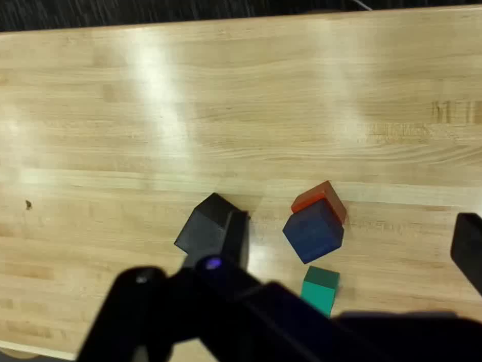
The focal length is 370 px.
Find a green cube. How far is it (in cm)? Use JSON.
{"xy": [320, 280], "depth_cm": 51.7}
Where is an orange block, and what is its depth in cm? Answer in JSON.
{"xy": [320, 192], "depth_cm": 47.1}
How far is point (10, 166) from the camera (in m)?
0.632
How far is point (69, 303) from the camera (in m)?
0.690
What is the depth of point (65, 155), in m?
0.599
